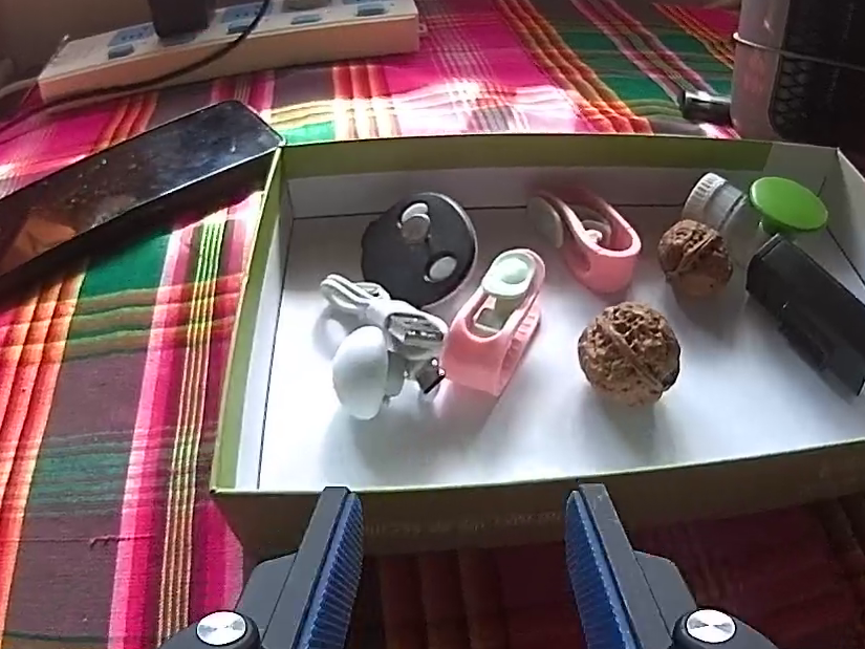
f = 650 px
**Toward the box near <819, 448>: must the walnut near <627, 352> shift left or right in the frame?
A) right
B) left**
A) right

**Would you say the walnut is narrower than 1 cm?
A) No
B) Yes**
A) No

